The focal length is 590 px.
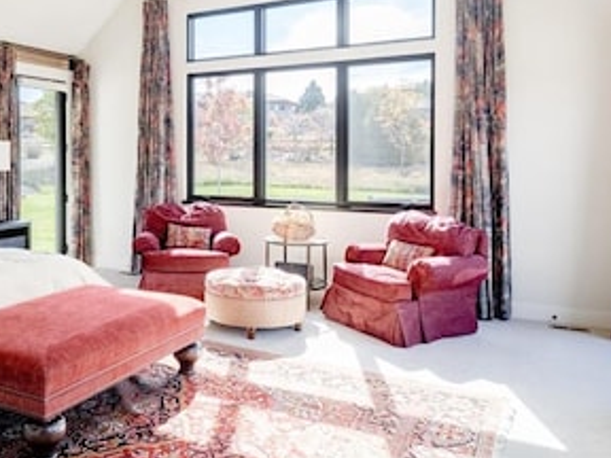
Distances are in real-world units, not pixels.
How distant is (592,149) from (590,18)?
1.06 metres

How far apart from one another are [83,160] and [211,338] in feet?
11.3

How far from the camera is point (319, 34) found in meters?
5.94

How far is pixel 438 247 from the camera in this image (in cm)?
501

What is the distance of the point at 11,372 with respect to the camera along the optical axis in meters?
2.37

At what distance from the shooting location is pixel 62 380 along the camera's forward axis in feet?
7.90

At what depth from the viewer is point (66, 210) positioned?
268 inches

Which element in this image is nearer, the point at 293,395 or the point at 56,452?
the point at 56,452

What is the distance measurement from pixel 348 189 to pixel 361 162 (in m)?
0.29

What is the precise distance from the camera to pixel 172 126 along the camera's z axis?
646cm

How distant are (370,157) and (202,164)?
73.0 inches

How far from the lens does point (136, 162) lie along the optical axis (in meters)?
6.65

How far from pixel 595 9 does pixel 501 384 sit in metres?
3.17

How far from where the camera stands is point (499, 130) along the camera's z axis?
537 cm

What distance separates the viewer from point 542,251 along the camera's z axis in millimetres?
5569

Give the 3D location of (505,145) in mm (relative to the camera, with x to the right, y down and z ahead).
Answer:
(1611, -738, 5433)

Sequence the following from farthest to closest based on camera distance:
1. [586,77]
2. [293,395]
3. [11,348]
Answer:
[586,77], [293,395], [11,348]

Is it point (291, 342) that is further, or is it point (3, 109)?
point (3, 109)

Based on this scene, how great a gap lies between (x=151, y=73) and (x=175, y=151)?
94cm

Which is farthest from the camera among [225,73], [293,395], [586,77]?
[225,73]

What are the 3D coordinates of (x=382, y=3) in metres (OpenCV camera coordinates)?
(0.69, -2.16, 5.72)

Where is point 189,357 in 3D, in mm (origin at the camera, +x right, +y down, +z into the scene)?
(-723, 774, 3602)

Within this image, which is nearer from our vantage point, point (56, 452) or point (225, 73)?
point (56, 452)
